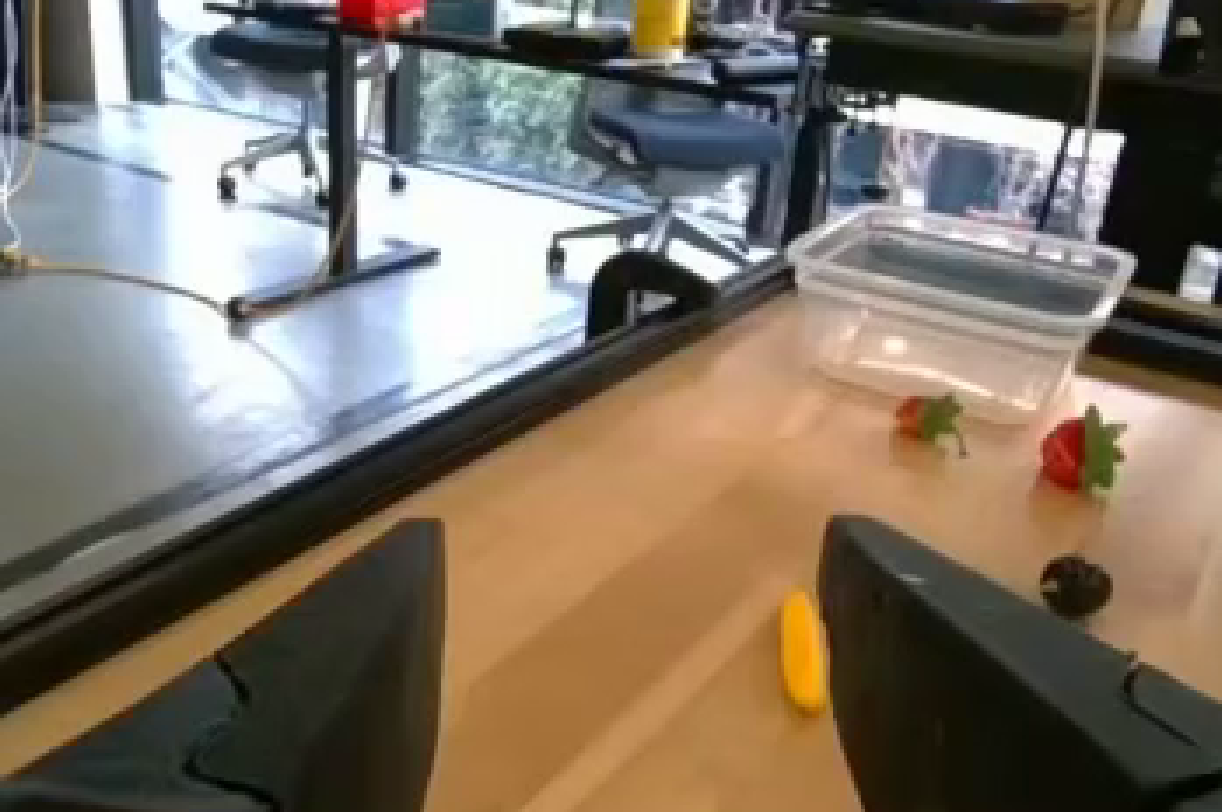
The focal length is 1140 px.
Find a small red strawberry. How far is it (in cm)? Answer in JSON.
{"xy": [1080, 453], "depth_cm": 54.3}
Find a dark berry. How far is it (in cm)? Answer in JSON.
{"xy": [1073, 582], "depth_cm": 44.3}
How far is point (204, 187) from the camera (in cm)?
403.4
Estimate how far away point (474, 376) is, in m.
2.719
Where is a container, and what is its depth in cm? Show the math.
Position in the image: (957, 302)
Edges: (800, 280), (1084, 342)
Apparent size = √((1084 - 800)² + (342 - 280)²) = 291 px
Actual size ≈ 14.5 cm
Depth = focal length · actual size / apparent size = 1140 · 14.5 / 291 = 56.8 cm
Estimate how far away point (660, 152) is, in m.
2.956
